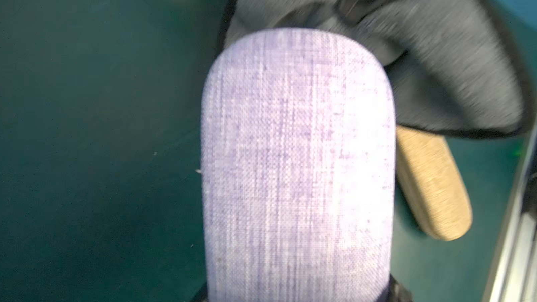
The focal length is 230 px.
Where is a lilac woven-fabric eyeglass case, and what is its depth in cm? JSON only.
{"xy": [299, 105], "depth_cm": 6.3}
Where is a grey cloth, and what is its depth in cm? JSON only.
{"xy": [460, 86], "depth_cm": 11.2}
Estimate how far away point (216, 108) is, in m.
0.06
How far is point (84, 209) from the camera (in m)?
0.18
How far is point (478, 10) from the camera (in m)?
0.10
